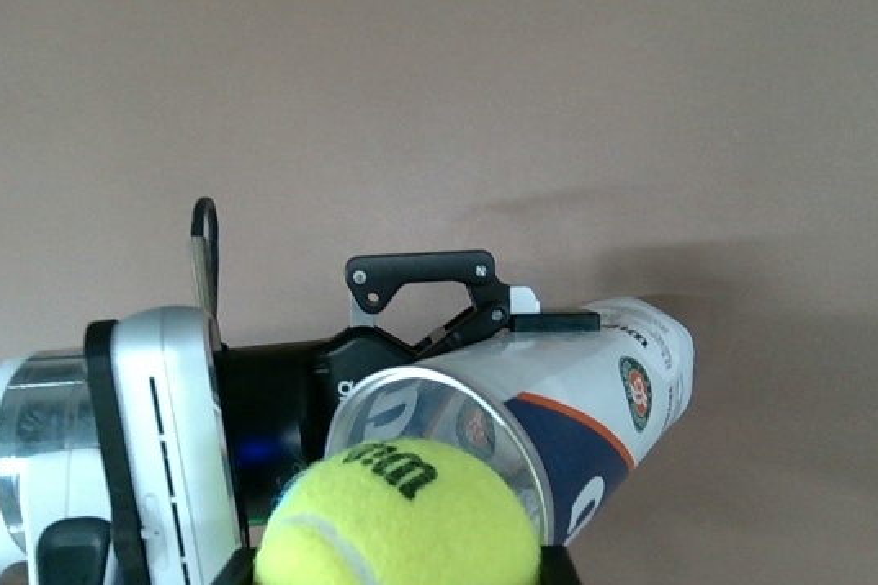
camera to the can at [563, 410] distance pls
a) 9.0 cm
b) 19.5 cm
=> b
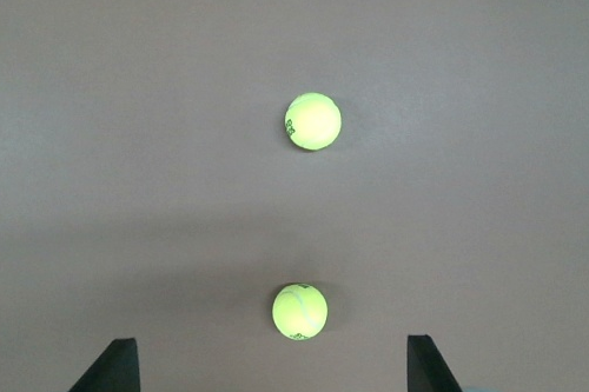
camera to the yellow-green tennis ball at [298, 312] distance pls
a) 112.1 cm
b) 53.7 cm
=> b
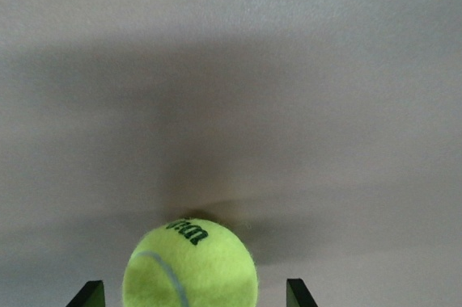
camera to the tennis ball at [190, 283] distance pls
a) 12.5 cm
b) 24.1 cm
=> a
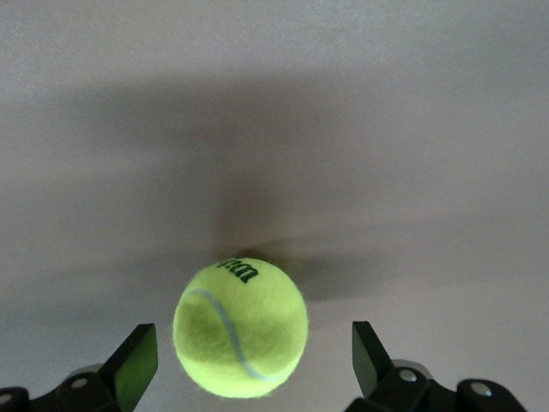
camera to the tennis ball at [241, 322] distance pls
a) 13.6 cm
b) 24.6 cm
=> a
